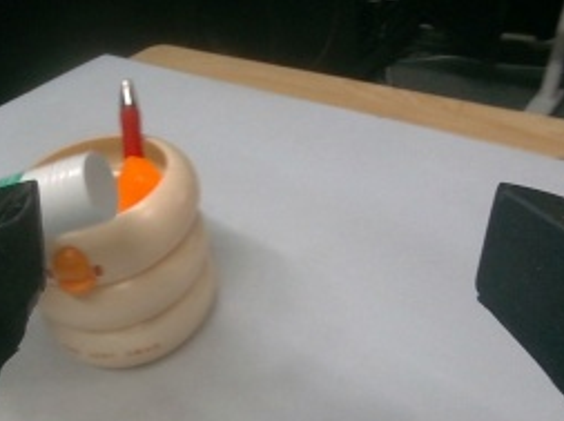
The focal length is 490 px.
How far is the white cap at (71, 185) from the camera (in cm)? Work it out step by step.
Actual size ≈ 2.4 cm
Edges: (62, 161), (86, 226)
Size in the image = sqrt((86 - 62)^2 + (226 - 161)^2) = 69 px
Depth = focal length * actual size / size in the image = 490 * 2.4 / 69 = 17.0 cm
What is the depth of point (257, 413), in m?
0.235
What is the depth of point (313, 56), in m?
1.574
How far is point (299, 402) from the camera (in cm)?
23.7
